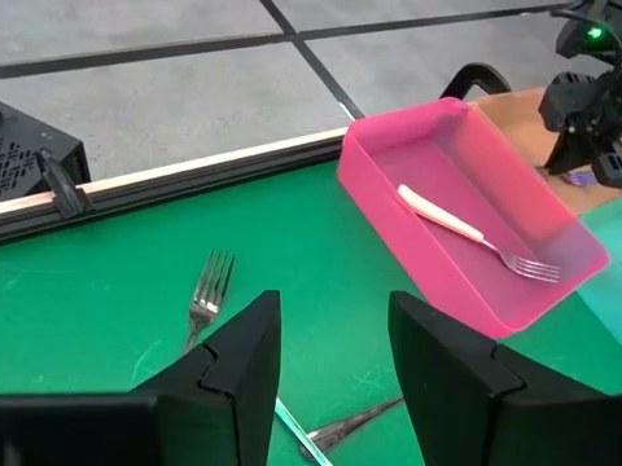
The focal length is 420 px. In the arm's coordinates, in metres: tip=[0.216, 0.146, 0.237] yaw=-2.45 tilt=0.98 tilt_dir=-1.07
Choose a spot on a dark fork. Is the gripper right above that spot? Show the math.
Dark fork: pixel (207, 291)
Going straight down, the gripper lands at: (222, 447)
Error right in the image ~ -0.025 m
Error up in the image ~ 0.120 m
Image right, in the arm's axes = (cos(yaw), sin(yaw)) = (cos(-2.45), sin(-2.45)) = (-0.770, -0.638)
Image up, in the arm's axes = (-sin(yaw), cos(yaw)) = (0.638, -0.770)
Move = error right * image right + error up * image up = -0.025 * (-0.770, -0.638) + 0.120 * (0.638, -0.770) = (0.096, -0.076) m
Target = tip + move = (0.216, 0.146) + (0.096, -0.076) = (0.312, 0.070) m
Distance to move = sqrt(0.096**2 + (-0.076)**2) = 0.122 m
Lined up (within 0.02 m)? 0.122 >= 0.02, so no
